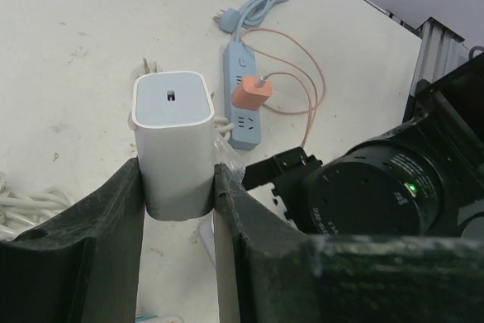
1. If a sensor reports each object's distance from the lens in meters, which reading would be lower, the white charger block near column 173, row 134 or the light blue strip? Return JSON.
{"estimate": "the white charger block"}
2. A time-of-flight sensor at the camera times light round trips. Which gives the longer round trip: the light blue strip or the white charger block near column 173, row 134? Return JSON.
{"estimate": "the light blue strip"}
